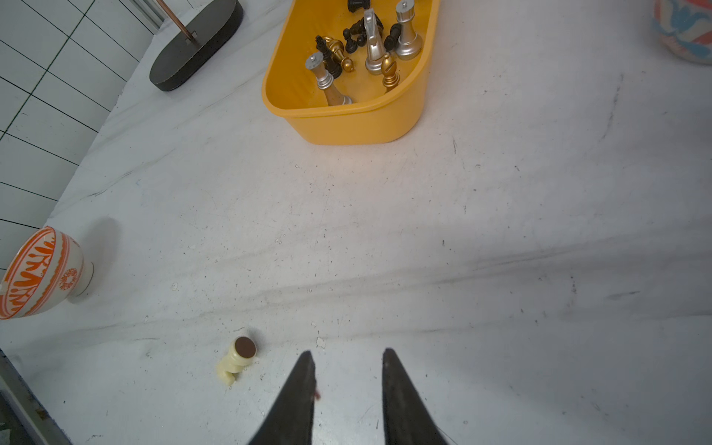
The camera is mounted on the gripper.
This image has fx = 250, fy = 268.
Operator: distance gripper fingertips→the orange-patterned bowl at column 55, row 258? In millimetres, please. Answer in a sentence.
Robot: The orange-patterned bowl at column 55, row 258 is located 417 mm from the end effector's fingertips.
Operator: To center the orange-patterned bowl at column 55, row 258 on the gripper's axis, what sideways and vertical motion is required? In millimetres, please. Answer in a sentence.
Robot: It's 361 mm to the left and 87 mm down in the gripper's frame.
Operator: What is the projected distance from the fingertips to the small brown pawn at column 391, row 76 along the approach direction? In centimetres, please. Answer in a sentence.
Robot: Measured along the approach axis, the fingertips are short of the small brown pawn at column 391, row 76 by 19.5 cm.
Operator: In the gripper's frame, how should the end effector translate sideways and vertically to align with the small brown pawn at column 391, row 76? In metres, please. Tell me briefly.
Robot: You'd move 0.039 m to the right and 0.097 m up.
